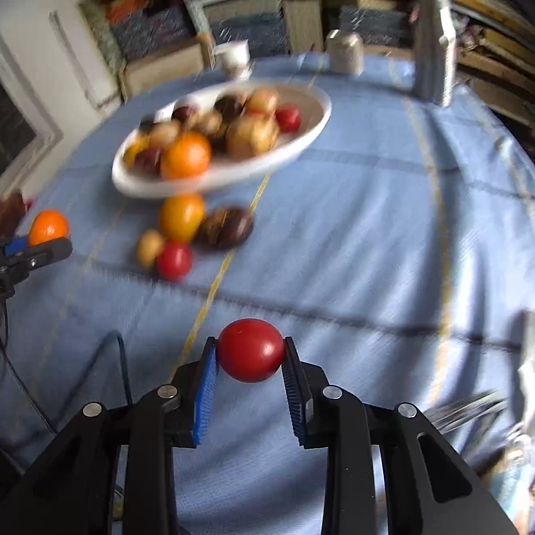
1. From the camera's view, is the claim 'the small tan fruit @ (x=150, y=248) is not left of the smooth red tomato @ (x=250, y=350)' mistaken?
Yes
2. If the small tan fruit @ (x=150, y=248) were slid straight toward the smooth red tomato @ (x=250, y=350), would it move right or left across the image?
Right
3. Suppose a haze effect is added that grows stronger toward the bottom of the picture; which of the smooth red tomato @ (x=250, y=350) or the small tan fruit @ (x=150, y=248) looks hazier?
The smooth red tomato
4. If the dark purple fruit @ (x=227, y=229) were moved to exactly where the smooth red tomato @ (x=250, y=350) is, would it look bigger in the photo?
Yes
